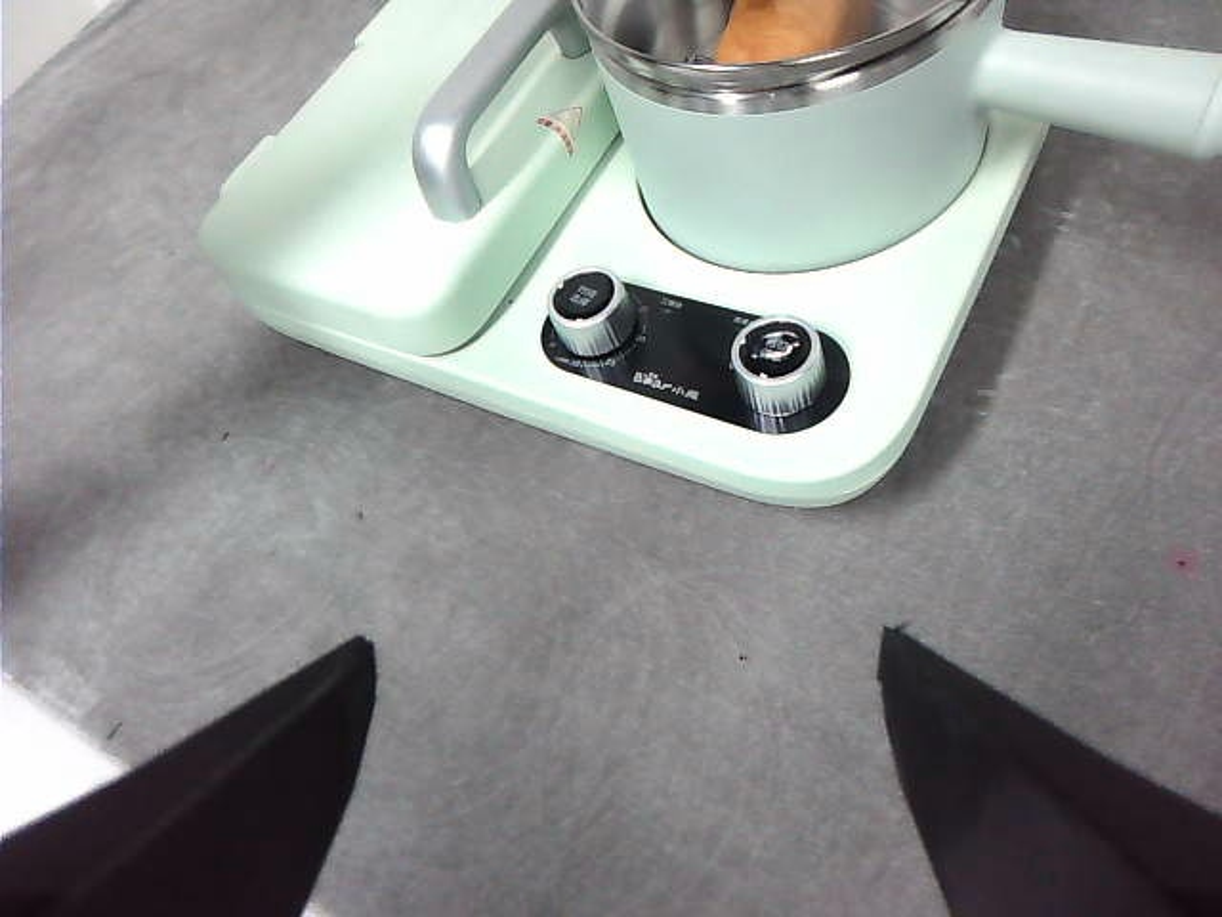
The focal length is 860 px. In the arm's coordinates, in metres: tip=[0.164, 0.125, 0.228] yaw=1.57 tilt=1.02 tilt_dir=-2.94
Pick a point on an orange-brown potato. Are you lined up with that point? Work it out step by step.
Orange-brown potato: at (766, 29)
Spot straight below the gripper: (822, 896)
Gap right in the image ≈ 0.031 m (measured parallel to the ground, though from here the point appears left of the landing spot)
Gap up in the image ≈ 0.261 m
Image right, in the arm's axes = (cos(yaw), sin(yaw)) = (cos(1.57), sin(1.57)) = (0.001, 1.000)
Image up, in the arm's axes = (-sin(yaw), cos(yaw)) = (-1.000, 0.001)
Move = gap right × image right + gap up × image up = 0.031 × (0.001, 1.000) + 0.261 × (-1.000, 0.001) = (-0.261, 0.031) m
Target = tip + move = (0.164, 0.125) + (-0.261, 0.031) = (-0.097, 0.156) m
Distance to move = √((-0.261)² + 0.031²) = 0.263 m
Lined up (within 0.02 m)? 0.263 ≥ 0.02, so no
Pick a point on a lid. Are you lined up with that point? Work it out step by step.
Lid: at (669, 67)
Spot straight below the gripper: (822, 896)
Gap right in the image ≈ -0.002 m
Gap up in the image ≈ 0.231 m
Image right, in the arm's axes = (cos(yaw), sin(yaw)) = (cos(1.57), sin(1.57)) = (0.001, 1.000)
Image up, in the arm's axes = (-sin(yaw), cos(yaw)) = (-1.000, 0.001)
Move = gap right × image right + gap up × image up = -0.002 × (0.001, 1.000) + 0.231 × (-1.000, 0.001) = (-0.231, -0.002) m
Target = tip + move = (0.164, 0.125) + (-0.231, -0.002) = (-0.067, 0.123) m
Distance to move = √((-0.231)² + (-0.002)²) = 0.231 m
Lined up (within 0.02 m)? 0.231 ≥ 0.02, so no
